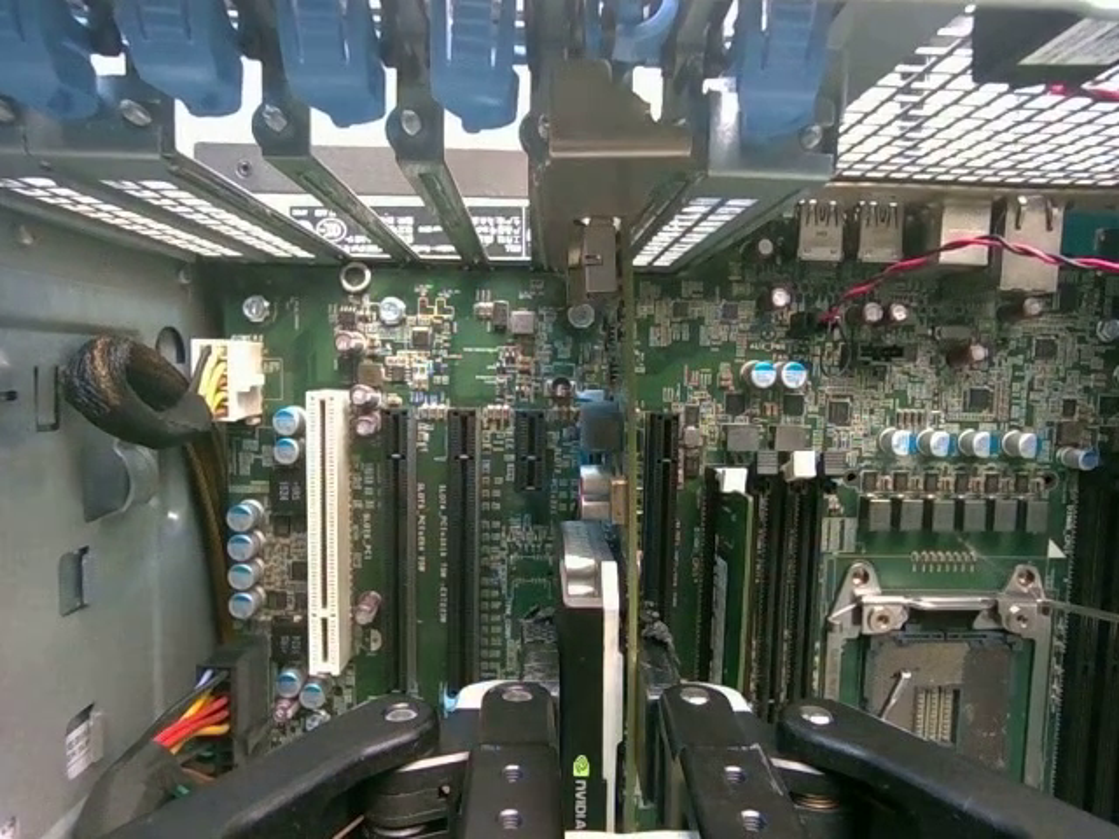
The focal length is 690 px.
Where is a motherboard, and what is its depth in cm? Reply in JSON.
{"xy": [852, 490], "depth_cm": 22.2}
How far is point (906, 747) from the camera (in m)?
0.087
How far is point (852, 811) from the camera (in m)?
0.088
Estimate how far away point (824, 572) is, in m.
0.223
